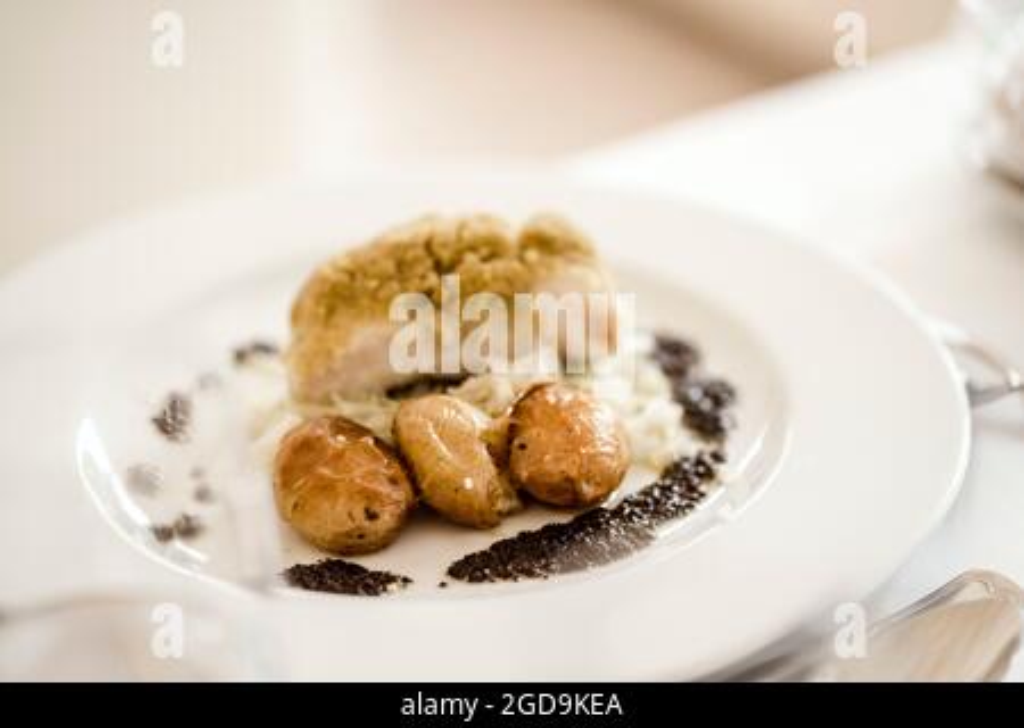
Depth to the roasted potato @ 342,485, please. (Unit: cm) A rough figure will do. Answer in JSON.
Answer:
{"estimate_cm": 50}
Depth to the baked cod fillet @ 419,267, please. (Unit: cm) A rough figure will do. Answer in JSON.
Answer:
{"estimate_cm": 56}
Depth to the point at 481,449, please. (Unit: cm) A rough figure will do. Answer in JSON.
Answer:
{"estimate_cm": 51}
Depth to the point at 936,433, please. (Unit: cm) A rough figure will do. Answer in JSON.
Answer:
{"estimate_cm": 52}
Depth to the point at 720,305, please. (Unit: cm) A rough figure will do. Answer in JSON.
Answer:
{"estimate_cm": 61}
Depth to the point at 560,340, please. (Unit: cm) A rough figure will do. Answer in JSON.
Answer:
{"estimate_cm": 57}
